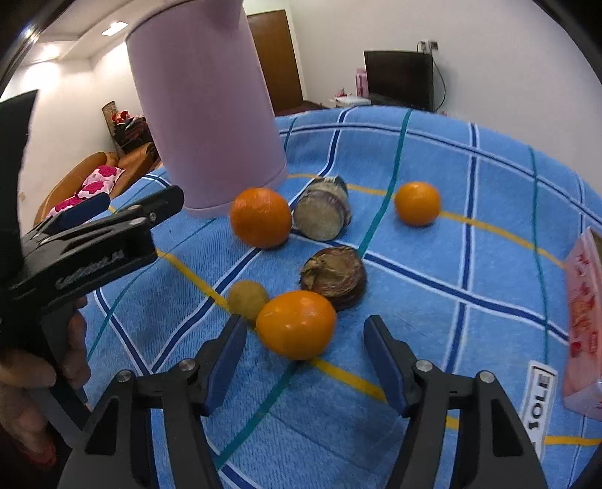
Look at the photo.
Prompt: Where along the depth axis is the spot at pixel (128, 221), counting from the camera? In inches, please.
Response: Around 3.2 inches.

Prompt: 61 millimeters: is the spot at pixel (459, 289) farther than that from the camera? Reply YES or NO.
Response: YES.

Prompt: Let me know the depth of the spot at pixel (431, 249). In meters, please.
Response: Around 0.155 meters.

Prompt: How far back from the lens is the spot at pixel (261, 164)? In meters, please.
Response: Around 0.215 meters.

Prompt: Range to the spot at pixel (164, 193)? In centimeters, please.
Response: Around 12.0 centimeters.

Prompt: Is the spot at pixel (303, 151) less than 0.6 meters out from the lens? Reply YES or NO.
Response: YES.

